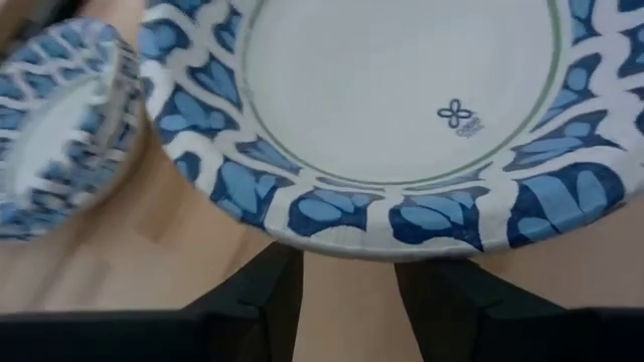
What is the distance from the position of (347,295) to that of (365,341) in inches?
0.91

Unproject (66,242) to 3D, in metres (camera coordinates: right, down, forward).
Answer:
(-0.201, 0.046, 0.251)

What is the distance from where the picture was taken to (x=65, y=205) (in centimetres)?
21.4

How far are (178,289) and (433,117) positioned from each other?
0.18 meters

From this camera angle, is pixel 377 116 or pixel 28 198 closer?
pixel 377 116

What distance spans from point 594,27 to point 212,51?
0.399 feet

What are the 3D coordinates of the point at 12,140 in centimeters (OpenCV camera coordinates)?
(-27.1, -3.8, 28.0)

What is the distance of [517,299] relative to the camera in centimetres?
6.1

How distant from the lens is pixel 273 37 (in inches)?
4.87

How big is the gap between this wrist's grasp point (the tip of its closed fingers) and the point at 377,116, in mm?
44

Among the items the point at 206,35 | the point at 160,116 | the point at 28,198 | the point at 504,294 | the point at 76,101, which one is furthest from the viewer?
the point at 76,101

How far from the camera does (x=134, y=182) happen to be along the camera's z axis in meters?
0.25

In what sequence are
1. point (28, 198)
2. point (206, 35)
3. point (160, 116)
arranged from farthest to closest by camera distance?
point (28, 198) > point (206, 35) > point (160, 116)

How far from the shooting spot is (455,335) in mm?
67

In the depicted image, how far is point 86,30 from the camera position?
0.26 meters

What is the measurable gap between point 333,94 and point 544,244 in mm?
117

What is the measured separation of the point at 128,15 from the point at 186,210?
0.25 meters

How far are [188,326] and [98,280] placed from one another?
0.25 m

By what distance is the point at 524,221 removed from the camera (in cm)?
7.0

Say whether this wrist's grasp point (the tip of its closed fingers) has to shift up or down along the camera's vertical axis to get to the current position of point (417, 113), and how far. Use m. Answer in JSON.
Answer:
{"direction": "up", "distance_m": 0.044}

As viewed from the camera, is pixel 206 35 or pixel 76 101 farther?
pixel 76 101

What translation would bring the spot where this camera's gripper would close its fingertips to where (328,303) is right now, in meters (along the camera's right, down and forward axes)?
(-0.008, 0.043, 0.059)

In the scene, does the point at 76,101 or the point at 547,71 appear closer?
the point at 547,71

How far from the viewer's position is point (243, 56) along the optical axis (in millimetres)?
120

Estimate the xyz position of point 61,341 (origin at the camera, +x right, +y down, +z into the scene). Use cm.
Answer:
(-2.8, 1.7, 3.5)

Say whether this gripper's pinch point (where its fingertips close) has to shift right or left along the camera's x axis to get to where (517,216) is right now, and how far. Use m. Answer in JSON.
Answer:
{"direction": "right", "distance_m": 0.032}

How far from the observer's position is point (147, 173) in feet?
0.81
